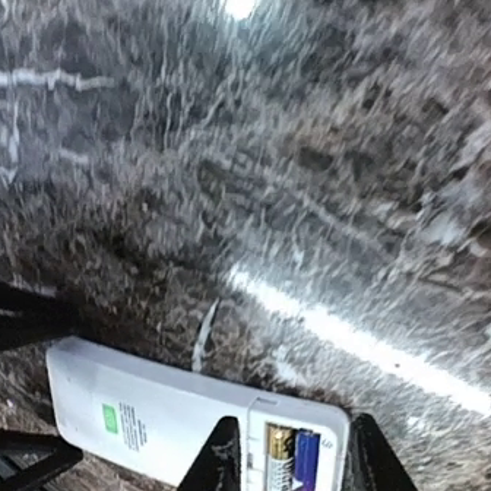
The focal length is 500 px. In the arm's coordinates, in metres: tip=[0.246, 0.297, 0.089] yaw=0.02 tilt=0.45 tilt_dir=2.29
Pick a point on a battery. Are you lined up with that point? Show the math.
Battery: at (279, 477)
Going straight down, the gripper lands at: (364, 309)
Gap right in the image ~ -0.027 m
Gap up in the image ~ -0.070 m
Image right, in the arm's axes = (cos(yaw), sin(yaw)) = (cos(0.02), sin(0.02)) = (1.000, 0.020)
Image up, in the arm's axes = (-sin(yaw), cos(yaw)) = (-0.020, 1.000)
Move = gap right * image right + gap up * image up = -0.027 * (1.000, 0.020) + (-0.070) * (-0.020, 1.000) = (-0.026, -0.071) m
Goal = tip + move = (0.246, 0.297) + (-0.026, -0.071) = (0.220, 0.226) m
Distance to move = sqrt((-0.026)**2 + (-0.071)**2) = 0.076 m
Lined up (within 0.02 m)? 0.076 >= 0.02, so no
